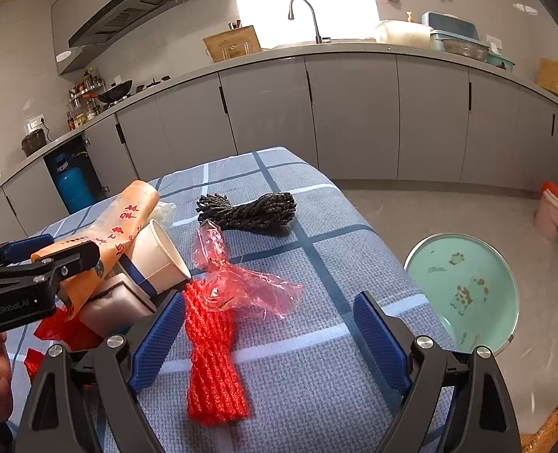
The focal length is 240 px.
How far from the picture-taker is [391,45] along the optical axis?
0.725m

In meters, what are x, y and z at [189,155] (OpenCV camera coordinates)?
(-0.531, -0.424, 1.298)

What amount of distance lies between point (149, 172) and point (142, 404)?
160.5cm

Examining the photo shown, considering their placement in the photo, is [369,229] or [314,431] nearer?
[314,431]

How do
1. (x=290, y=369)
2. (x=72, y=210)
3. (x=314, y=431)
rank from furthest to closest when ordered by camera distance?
1. (x=72, y=210)
2. (x=290, y=369)
3. (x=314, y=431)

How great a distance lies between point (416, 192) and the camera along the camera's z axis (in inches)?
45.61

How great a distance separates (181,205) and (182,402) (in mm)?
289

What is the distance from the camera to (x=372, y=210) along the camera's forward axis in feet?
3.582

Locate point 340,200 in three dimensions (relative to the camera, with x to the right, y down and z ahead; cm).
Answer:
(7.9, -3.3, 29.6)

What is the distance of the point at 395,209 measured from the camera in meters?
1.069

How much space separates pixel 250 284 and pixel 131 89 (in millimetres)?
2296

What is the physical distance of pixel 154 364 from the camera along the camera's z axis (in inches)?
2.85

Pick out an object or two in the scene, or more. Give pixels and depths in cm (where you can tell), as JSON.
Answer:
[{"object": "white paper cup", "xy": [159, 254], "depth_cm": 17.4}, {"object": "red mesh net", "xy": [212, 347]}, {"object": "checked tablecloth", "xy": [306, 362], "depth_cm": 13.8}]

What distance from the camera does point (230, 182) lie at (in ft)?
1.278

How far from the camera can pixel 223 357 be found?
12.7cm

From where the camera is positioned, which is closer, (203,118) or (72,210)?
(203,118)

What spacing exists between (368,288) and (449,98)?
1.182 m

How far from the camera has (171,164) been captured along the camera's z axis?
135.4 cm
